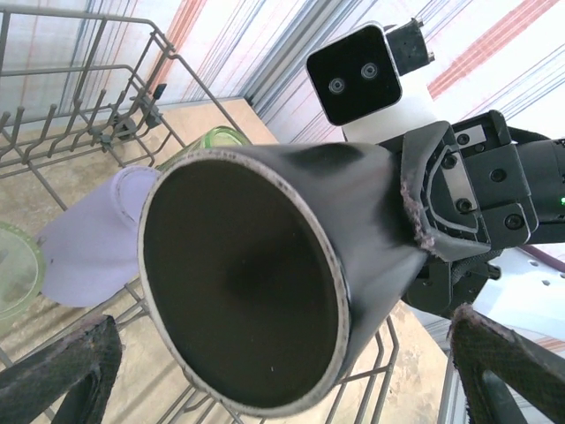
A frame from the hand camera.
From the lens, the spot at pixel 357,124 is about 19.4 centimeters away.
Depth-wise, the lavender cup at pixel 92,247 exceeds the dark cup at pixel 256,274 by 15.1 centimeters.
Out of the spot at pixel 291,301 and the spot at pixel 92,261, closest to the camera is the spot at pixel 291,301.
